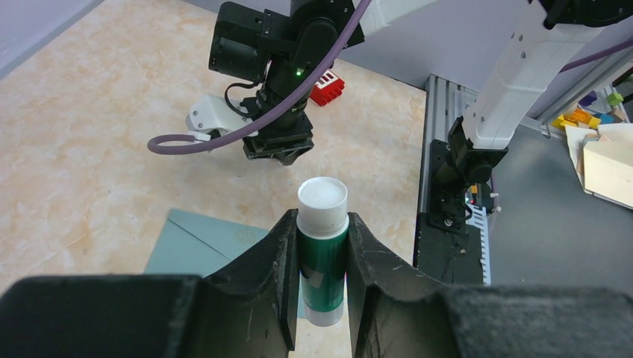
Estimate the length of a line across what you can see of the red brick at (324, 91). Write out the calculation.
Physical size: about 7.1 cm
Endpoints: (314, 102), (339, 77)
Apparent size = sqrt((339 - 314)^2 + (102 - 77)^2) = 35 px
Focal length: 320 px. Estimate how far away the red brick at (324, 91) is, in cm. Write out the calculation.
Depth = focal length * physical size / apparent size = 320 * 7.1 / 35 = 64.9 cm
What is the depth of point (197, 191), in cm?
48.3
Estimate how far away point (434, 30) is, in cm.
69.8
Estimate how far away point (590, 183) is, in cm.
69.3
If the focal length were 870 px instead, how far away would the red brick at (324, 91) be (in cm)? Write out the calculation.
Depth = focal length * physical size / apparent size = 870 * 7.1 / 35 = 176.5 cm
